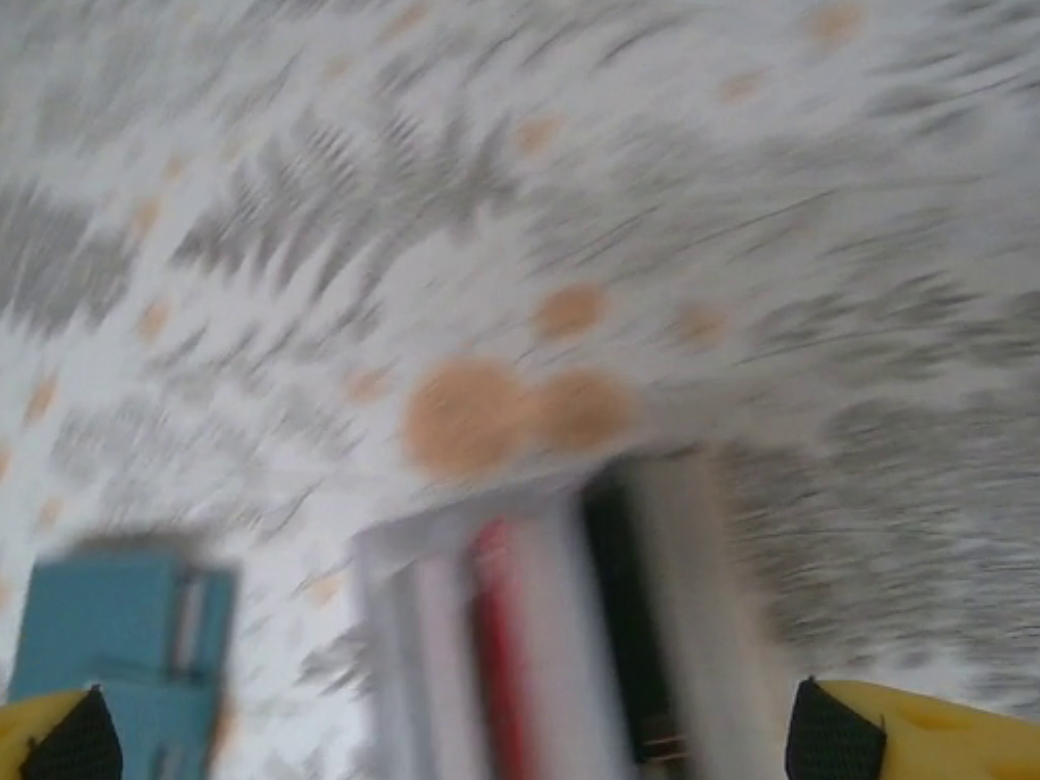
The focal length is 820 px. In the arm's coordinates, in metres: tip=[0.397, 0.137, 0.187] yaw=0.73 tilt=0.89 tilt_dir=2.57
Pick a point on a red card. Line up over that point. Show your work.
Red card: pixel (502, 695)
Going straight down, the gripper lands at: (593, 740)
Gap right in the picture ~ -0.024 m
Gap up in the picture ~ 0.012 m
Picture right, in the arm's axes = (cos(yaw), sin(yaw)) = (cos(0.73), sin(0.73)) = (0.745, 0.667)
Picture up, in the arm's axes = (-sin(yaw), cos(yaw)) = (-0.667, 0.745)
Move = gap right * picture right + gap up * picture up = -0.024 * (0.745, 0.667) + 0.012 * (-0.667, 0.745) = (-0.026, -0.007) m
New position = tip + move = (0.397, 0.137) + (-0.026, -0.007) = (0.371, 0.130) m
Length of the move = sqrt((-0.026)**2 + (-0.007)**2) = 0.027 m
Lined up before the move (within 0.02 m)? 0.027 >= 0.02, so no
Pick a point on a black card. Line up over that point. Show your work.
Black card: pixel (625, 633)
Going straight down, the gripper lands at: (593, 740)
Gap right in the picture ~ 0.009 m
Gap up in the picture ~ 0.022 m
Picture right, in the arm's axes = (cos(yaw), sin(yaw)) = (cos(0.73), sin(0.73)) = (0.745, 0.667)
Picture up, in the arm's axes = (-sin(yaw), cos(yaw)) = (-0.667, 0.745)
Move = gap right * picture right + gap up * picture up = 0.009 * (0.745, 0.667) + 0.022 * (-0.667, 0.745) = (-0.008, 0.022) m
New position = tip + move = (0.397, 0.137) + (-0.008, 0.022) = (0.389, 0.159) m
Length of the move = sqrt((-0.008)**2 + 0.022**2) = 0.023 m
Lined up before the move (within 0.02 m)? 0.023 >= 0.02, so no
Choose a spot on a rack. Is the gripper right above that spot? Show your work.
Rack: pixel (400, 749)
Going straight down, the gripper lands at: (593, 740)
Gap right in the picture ~ -0.066 m
Gap up in the picture ~ 0.000 m
Picture right, in the arm's axes = (cos(yaw), sin(yaw)) = (cos(0.73), sin(0.73)) = (0.745, 0.667)
Picture up, in the arm's axes = (-sin(yaw), cos(yaw)) = (-0.667, 0.745)
Move = gap right * picture right + gap up * picture up = -0.066 * (0.745, 0.667) + 0.000 * (-0.667, 0.745) = (-0.049, -0.044) m
New position = tip + move = (0.397, 0.137) + (-0.049, -0.044) = (0.348, 0.093) m
Length of the move = sqrt((-0.049)**2 + (-0.044)**2) = 0.066 m
Lined up (within 0.02 m)? 0.066 >= 0.02, so no
